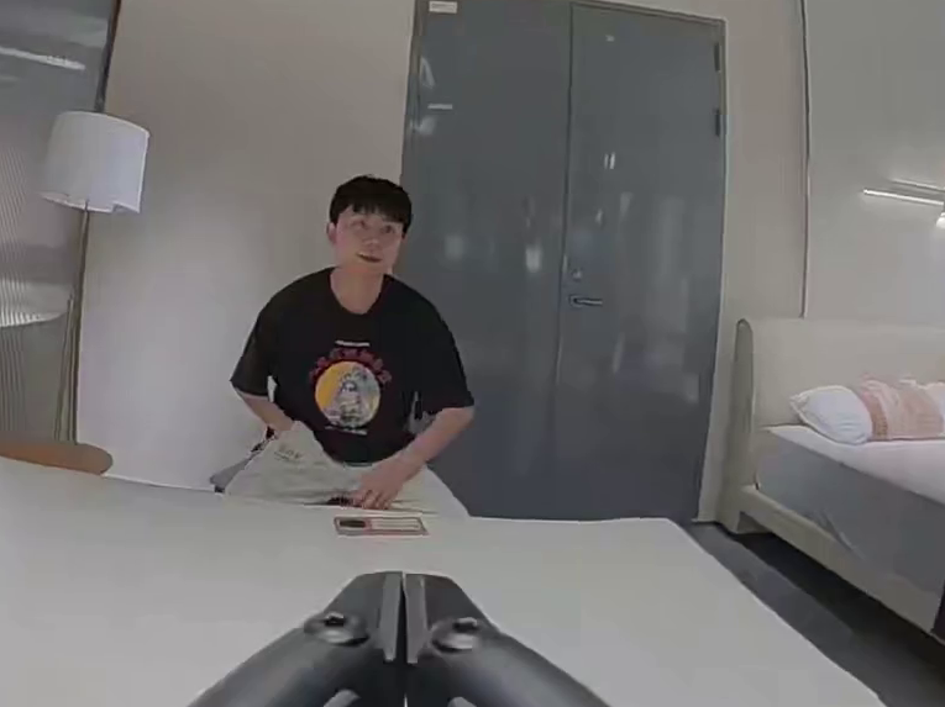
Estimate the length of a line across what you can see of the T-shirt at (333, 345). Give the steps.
Actual size ≈ 49.8 cm
Edges: (269, 300), (432, 415)
Size in pixels = sqrt((432 - 269)^2 + (415 - 300)^2) = 199 px
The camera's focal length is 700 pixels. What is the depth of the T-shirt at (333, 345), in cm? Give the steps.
Depth = focal length * actual size / size in pixels = 700 * 49.8 / 199 = 175.2 cm
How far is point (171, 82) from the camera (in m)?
2.906
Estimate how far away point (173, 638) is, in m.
0.726
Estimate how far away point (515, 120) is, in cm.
295.5
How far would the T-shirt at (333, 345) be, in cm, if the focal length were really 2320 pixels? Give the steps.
Depth = focal length * actual size / size in pixels = 2320 * 49.8 / 199 = 580.6 cm
